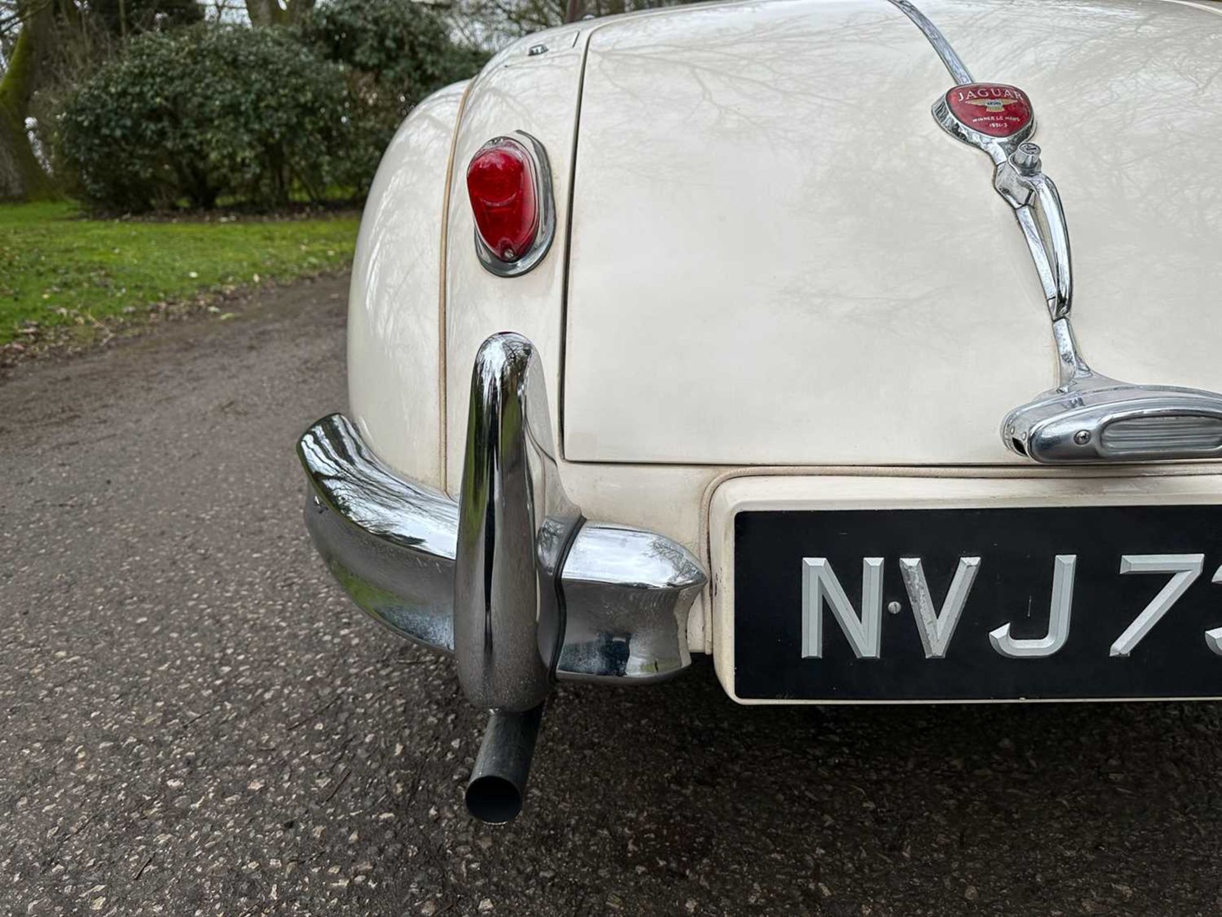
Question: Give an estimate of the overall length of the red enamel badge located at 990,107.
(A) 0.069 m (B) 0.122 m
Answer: A

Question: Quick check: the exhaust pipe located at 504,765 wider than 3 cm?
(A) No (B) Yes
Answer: B

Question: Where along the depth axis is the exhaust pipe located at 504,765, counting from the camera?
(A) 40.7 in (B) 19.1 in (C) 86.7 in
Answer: A

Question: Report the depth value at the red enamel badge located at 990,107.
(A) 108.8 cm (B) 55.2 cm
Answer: A

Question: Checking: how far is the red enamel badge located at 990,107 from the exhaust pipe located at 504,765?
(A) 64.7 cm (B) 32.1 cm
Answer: A

